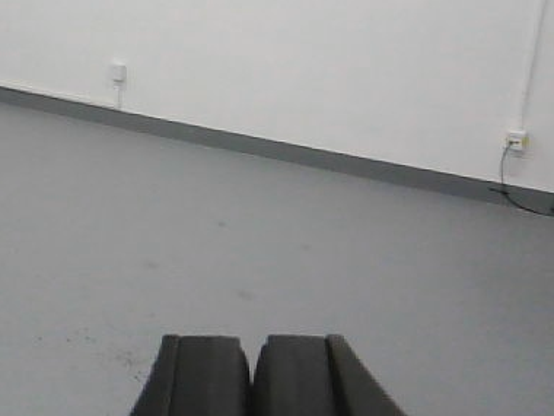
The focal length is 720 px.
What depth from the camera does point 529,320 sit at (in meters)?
2.20

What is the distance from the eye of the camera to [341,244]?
2.62 m

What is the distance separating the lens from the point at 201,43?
3.60 metres

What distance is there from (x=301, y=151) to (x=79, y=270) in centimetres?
157.6

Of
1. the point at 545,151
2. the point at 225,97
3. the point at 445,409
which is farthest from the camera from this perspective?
the point at 225,97

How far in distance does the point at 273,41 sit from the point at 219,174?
27.93 inches

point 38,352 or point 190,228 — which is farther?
point 190,228

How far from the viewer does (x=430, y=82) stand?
3.22m

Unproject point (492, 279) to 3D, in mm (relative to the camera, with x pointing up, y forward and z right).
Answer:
(-239, 2459, 718)

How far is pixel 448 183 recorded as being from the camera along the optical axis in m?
3.30

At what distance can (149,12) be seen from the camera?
3.67 metres

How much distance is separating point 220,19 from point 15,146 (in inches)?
46.04

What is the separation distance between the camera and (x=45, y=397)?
1615 mm

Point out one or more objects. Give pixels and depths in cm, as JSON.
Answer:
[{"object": "white wall", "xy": [298, 0], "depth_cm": 335.0}]

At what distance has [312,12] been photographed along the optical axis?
334.1 cm

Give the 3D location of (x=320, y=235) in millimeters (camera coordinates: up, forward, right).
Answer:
(-102, 2679, 157)

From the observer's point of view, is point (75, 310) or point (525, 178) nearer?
point (75, 310)

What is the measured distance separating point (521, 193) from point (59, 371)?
2.22 meters
